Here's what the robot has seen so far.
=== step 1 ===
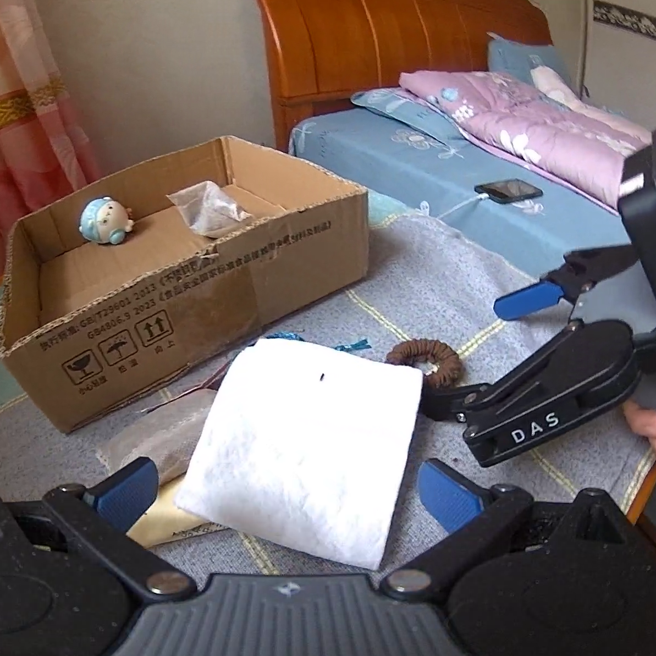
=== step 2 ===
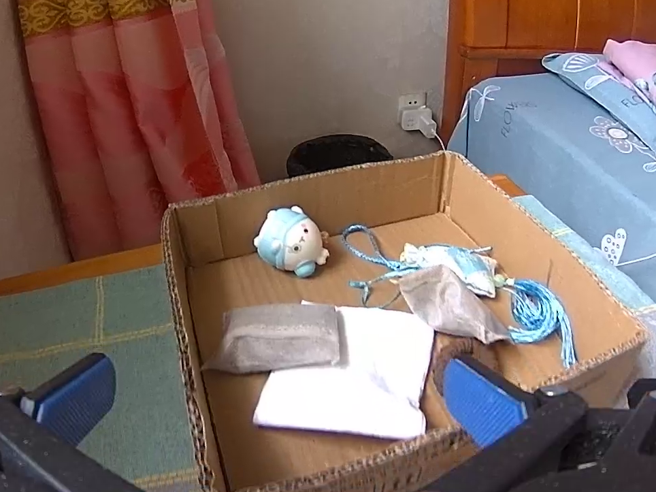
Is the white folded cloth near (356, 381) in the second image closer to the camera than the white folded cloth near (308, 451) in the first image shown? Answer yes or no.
no
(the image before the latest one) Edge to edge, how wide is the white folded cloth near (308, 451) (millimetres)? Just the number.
95
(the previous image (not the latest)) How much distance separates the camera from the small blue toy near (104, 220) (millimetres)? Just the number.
348
